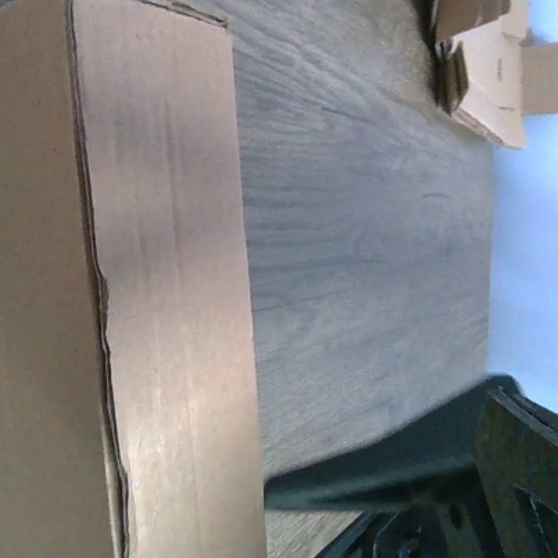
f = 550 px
1. whats the distance gripper tips -> the box at column 67, row 124
Give it in mm.
About 64 millimetres.
